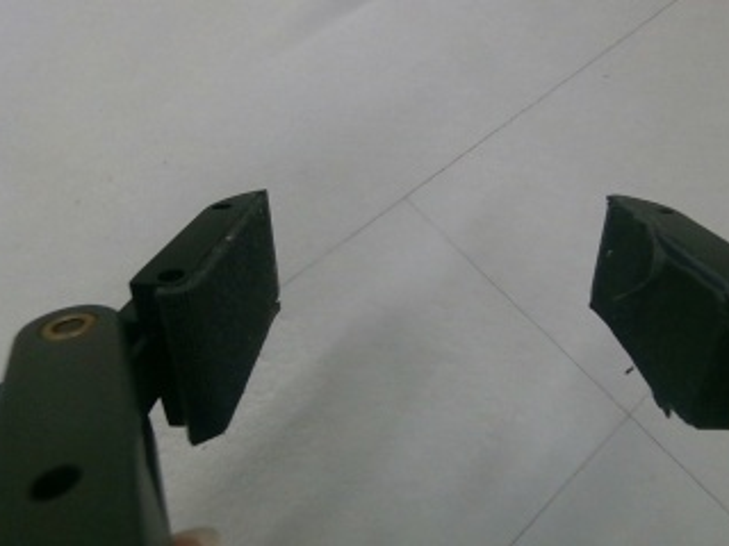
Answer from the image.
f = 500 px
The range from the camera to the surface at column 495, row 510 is 12.2 cm.
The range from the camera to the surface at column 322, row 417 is 13.4 cm.
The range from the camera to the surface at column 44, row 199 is 16.9 cm.
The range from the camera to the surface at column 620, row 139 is 16.7 cm.
